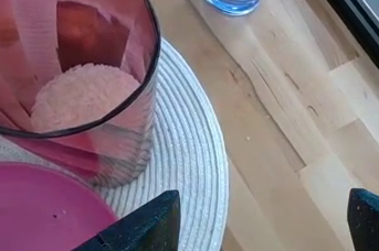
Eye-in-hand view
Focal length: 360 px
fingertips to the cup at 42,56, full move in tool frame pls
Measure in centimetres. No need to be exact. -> It's 13 cm left, 3 cm up and 12 cm forward.
